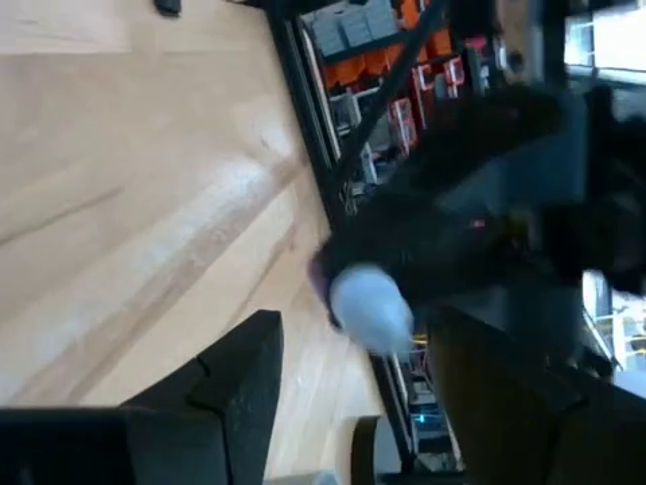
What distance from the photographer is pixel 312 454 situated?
399mm

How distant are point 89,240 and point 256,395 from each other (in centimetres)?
16.0

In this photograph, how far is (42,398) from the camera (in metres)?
0.17

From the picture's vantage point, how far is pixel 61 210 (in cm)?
18.9

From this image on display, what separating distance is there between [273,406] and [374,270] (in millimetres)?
45

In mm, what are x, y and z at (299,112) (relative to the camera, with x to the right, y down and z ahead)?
(-30, -161, 541)

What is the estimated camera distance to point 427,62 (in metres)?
2.04

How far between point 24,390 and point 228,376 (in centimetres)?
13.7

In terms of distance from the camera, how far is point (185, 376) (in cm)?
6.7

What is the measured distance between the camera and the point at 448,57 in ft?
6.62

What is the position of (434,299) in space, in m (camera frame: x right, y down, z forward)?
(0.033, 0.017, 0.129)

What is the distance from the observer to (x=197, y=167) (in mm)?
305

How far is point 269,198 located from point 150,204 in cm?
17.4

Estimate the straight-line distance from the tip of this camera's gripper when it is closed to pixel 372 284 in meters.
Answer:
0.01

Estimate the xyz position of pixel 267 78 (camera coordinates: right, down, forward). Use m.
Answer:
(-0.061, -0.177, 0.471)

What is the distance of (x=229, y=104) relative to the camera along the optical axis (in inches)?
14.56

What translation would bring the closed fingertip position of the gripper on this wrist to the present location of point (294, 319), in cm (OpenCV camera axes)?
(-3.6, 5.5, 30.8)

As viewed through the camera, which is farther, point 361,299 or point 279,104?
point 279,104

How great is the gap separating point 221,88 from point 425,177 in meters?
0.29

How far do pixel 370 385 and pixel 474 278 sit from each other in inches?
21.59

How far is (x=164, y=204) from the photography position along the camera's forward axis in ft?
0.86

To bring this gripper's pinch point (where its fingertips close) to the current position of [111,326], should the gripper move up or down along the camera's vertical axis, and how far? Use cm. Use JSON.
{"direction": "down", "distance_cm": 2.1}

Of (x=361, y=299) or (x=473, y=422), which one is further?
(x=361, y=299)

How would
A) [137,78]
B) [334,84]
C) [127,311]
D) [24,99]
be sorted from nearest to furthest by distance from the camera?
[24,99] → [127,311] → [137,78] → [334,84]

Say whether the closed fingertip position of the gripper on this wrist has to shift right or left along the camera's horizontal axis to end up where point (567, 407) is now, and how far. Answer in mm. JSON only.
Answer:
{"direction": "right", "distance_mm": 25}

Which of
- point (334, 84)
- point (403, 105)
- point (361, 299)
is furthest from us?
point (334, 84)

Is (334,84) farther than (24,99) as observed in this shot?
Yes
